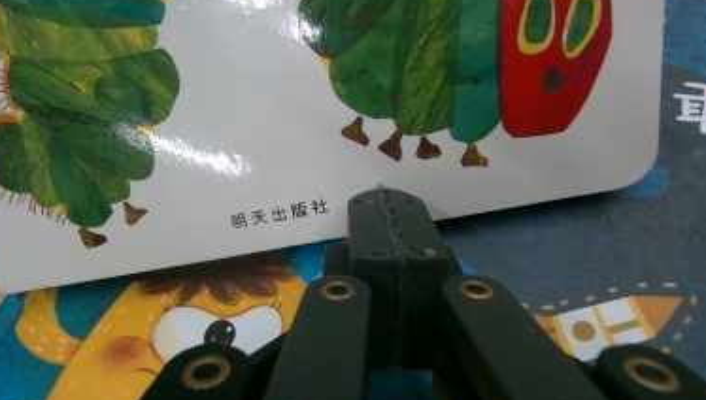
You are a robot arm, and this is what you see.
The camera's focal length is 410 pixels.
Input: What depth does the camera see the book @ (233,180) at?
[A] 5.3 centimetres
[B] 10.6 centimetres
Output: [B]
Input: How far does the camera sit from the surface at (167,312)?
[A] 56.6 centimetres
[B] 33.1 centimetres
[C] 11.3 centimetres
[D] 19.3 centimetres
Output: [C]
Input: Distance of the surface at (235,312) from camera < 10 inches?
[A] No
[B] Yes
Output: [B]
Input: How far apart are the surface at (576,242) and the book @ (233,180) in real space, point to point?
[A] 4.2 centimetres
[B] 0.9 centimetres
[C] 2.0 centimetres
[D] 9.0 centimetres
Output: [D]
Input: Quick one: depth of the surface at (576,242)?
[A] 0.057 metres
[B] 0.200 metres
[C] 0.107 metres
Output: [C]
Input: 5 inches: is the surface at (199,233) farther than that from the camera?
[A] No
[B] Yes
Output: [A]
